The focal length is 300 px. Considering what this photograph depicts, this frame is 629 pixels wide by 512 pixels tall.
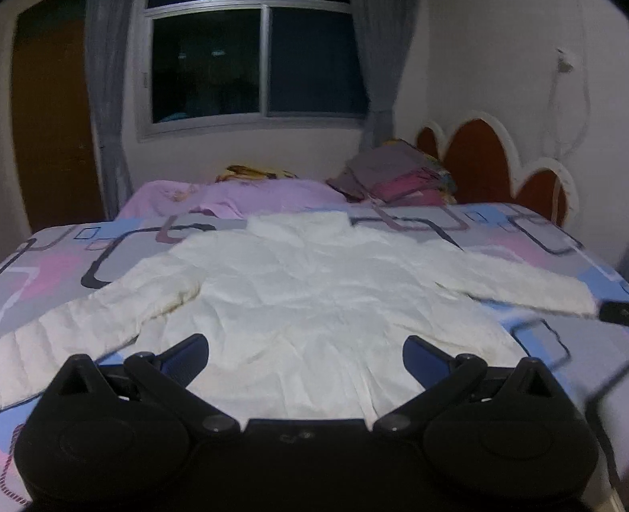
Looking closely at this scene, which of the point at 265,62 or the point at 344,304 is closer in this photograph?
the point at 344,304

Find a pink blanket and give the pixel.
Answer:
(234, 195)

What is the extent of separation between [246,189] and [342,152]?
4.241 ft

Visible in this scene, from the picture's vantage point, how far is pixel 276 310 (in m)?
0.400

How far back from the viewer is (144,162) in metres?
1.742

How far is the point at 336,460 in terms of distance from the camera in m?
0.048

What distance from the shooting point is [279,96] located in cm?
183.5

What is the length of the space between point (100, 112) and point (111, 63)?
34.1cm

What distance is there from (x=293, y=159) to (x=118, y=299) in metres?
1.788

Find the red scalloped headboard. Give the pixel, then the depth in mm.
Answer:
(495, 163), 1330 mm

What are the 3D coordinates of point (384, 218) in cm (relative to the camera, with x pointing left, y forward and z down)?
(-18.5, 77.0, -10.1)

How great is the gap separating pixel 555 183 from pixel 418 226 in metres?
0.868

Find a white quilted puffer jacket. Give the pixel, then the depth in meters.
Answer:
[314, 291], 0.455 meters

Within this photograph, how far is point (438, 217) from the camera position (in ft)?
2.631

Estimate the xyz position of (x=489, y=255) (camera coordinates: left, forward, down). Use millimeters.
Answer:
(-414, 614, -4)

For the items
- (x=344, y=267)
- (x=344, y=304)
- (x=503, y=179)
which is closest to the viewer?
(x=344, y=304)

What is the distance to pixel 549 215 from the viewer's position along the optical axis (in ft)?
3.321

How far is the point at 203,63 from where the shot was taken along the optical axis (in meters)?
1.605

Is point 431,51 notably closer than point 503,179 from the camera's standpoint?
No

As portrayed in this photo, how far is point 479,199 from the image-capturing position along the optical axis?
4.867 ft
